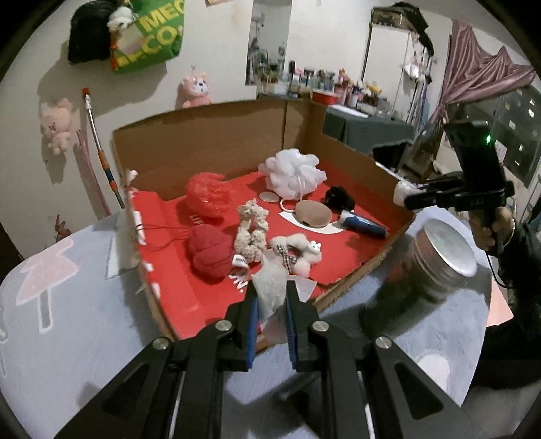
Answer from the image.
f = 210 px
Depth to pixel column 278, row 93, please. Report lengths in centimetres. 109.7 centimetres
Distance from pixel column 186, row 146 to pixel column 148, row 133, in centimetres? 6.2 centimetres
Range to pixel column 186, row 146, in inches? 10.4 inches
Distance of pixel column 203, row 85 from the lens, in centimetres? 81.7 centimetres
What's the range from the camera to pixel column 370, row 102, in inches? 50.0 inches
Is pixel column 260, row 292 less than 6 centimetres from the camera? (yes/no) no
